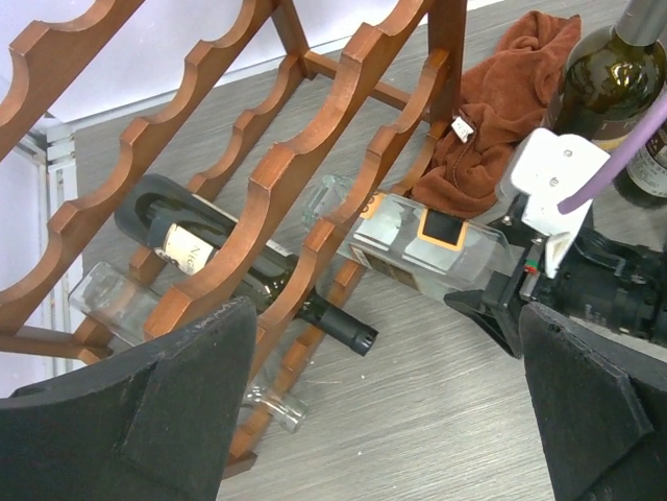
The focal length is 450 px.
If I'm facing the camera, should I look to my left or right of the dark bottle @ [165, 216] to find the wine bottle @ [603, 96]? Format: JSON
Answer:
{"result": "left"}
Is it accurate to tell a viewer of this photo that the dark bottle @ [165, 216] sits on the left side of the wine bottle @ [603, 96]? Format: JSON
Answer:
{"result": "yes"}
